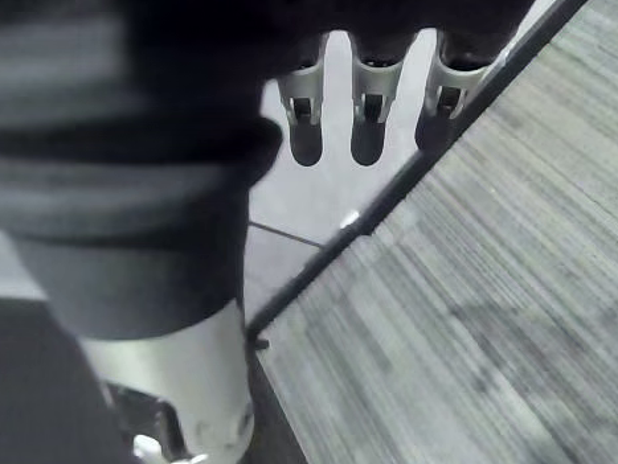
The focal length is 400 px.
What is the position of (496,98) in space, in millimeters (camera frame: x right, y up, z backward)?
(338, 239, -731)

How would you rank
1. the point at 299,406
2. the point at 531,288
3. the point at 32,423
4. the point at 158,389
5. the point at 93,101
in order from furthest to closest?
the point at 299,406, the point at 531,288, the point at 32,423, the point at 158,389, the point at 93,101

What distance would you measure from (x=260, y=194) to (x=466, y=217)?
370 millimetres

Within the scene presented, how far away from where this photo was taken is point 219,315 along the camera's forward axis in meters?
0.081

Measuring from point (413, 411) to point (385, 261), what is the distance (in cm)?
27.9

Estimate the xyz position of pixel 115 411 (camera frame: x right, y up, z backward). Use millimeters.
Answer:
(-45, -42, -91)

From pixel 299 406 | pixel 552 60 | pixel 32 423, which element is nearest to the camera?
pixel 32 423

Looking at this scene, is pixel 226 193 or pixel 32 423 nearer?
pixel 226 193

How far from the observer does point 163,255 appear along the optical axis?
0.219ft

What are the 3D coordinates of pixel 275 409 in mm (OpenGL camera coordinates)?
(-71, -379, -832)

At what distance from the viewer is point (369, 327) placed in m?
0.762

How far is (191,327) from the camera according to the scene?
0.255 feet

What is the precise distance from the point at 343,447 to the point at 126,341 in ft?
2.497

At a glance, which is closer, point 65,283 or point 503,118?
point 65,283

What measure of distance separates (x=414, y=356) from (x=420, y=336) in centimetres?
3.6

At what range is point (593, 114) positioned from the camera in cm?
62.7

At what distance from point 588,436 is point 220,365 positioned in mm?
637

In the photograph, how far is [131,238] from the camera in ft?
0.211

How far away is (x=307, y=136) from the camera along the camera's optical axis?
0.649 feet

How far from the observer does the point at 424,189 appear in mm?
771

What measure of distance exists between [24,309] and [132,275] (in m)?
0.555

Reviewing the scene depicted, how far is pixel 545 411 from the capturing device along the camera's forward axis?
1.811ft

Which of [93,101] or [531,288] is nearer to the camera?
[93,101]
